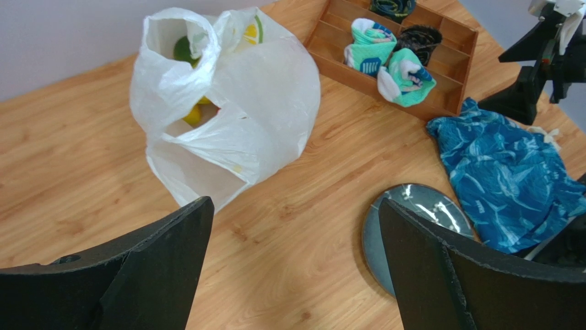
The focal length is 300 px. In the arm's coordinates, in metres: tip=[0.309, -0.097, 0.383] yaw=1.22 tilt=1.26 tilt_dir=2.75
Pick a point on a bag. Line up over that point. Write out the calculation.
Bag: at (255, 74)
Spot straight below the gripper: (272, 262)
Error right in the image ≈ -0.041 m
Error up in the image ≈ 0.261 m
Image right, in the arm's axes = (cos(yaw), sin(yaw)) = (cos(1.22), sin(1.22)) = (0.344, 0.939)
Image up, in the arm's axes = (-sin(yaw), cos(yaw)) = (-0.939, 0.344)
Move = error right × image right + error up × image up = -0.041 × (0.344, 0.939) + 0.261 × (-0.939, 0.344) = (-0.259, 0.051) m
Goal = tip + move = (0.309, -0.097) + (-0.259, 0.051) = (0.050, -0.046) m
Distance to move = √((-0.259)² + 0.051²) = 0.264 m
Lined up already (within 0.02 m)? 0.264 ≥ 0.02, so no
